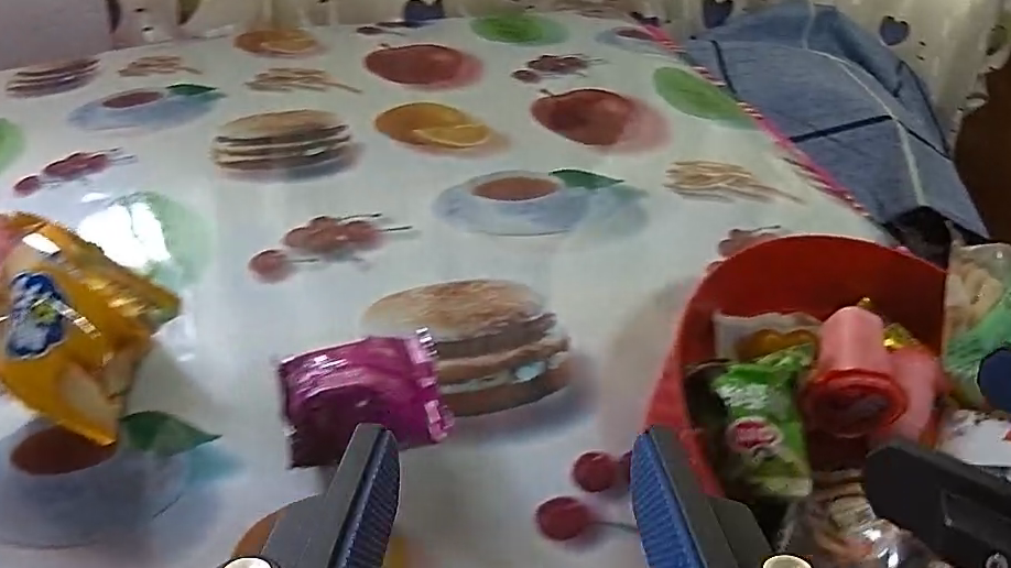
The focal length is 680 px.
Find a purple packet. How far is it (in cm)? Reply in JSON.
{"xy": [369, 380], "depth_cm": 23.8}
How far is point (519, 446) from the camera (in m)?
0.27
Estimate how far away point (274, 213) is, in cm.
36.4
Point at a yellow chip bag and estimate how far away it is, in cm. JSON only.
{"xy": [63, 330], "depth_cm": 22.4}
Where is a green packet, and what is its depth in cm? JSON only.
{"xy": [767, 439], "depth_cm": 21.1}
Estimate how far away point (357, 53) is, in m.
0.55
